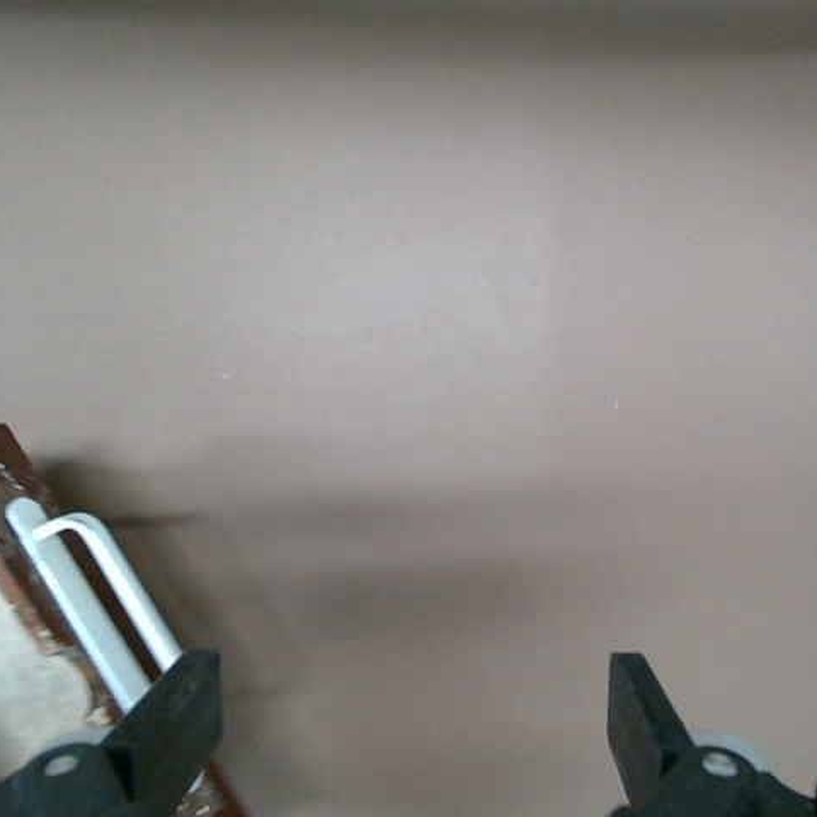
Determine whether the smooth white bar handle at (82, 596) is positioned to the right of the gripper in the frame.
No.
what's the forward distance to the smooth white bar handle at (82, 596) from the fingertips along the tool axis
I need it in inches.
Roughly 8.0 in.
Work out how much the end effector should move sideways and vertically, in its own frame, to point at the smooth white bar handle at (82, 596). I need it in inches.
Left: 8.0 in, down: 3.4 in.
